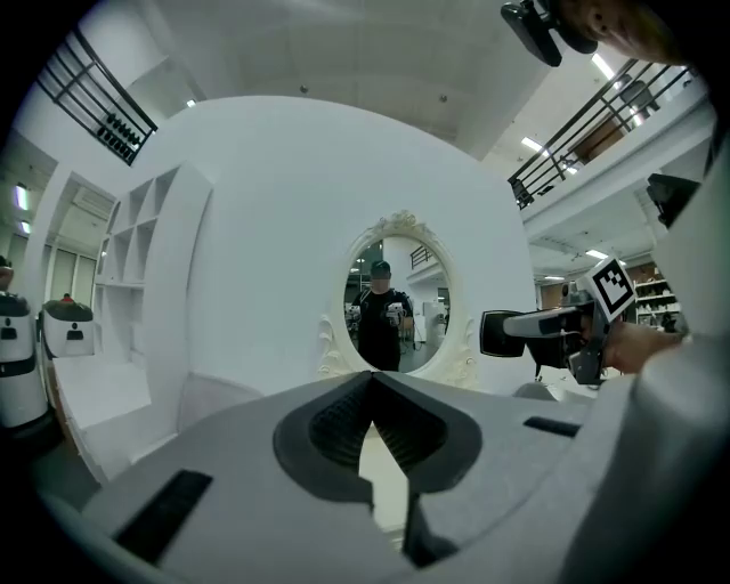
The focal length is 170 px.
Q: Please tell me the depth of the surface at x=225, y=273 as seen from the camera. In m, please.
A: Somewhere near 0.678 meters.
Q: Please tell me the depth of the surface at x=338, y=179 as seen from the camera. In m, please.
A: Somewhere near 0.762 meters.
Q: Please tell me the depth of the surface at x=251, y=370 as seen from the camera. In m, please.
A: Somewhere near 0.630 meters.
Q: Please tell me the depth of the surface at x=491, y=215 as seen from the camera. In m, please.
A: Somewhere near 0.797 meters.
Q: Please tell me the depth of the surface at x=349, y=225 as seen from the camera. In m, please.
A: Somewhere near 0.732 meters.
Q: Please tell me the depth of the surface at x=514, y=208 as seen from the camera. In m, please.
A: Somewhere near 0.838 meters.
